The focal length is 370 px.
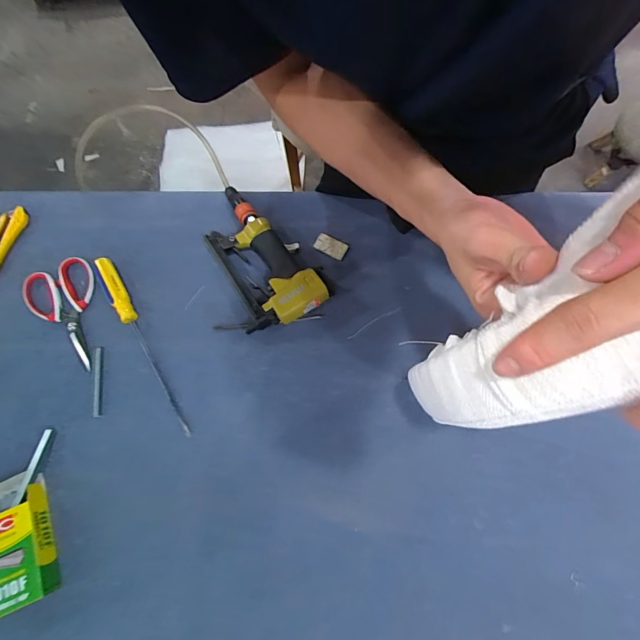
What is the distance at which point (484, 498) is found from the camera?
474 millimetres

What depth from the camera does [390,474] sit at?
18.89 inches

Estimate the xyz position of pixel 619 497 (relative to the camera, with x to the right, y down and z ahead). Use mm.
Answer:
(383, 227, 468)

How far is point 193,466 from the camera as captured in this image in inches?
19.35

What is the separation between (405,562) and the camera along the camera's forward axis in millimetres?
447

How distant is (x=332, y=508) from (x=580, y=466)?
0.33 metres

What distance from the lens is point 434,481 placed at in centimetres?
48.0

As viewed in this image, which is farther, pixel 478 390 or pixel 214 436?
pixel 214 436

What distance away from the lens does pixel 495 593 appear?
438mm

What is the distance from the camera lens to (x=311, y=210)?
0.61m

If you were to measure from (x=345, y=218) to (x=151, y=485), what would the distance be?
48.3cm

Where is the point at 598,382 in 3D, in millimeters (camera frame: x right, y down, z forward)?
(124, 28, 163)

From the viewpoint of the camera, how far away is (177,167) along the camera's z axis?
1541 mm

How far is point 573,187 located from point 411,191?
1637 millimetres

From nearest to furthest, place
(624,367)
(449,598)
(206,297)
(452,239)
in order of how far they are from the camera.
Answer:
(624,367), (452,239), (449,598), (206,297)

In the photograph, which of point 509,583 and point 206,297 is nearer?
point 509,583

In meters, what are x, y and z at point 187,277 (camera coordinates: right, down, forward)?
(-0.213, -0.069, 0.590)

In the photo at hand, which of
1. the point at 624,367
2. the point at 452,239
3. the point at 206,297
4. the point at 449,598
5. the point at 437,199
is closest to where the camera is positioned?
the point at 624,367

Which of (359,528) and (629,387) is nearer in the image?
(629,387)

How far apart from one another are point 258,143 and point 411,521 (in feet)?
5.34

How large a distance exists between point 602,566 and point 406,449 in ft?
0.87

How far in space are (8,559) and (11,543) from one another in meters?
0.02

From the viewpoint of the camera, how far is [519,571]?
1.467ft
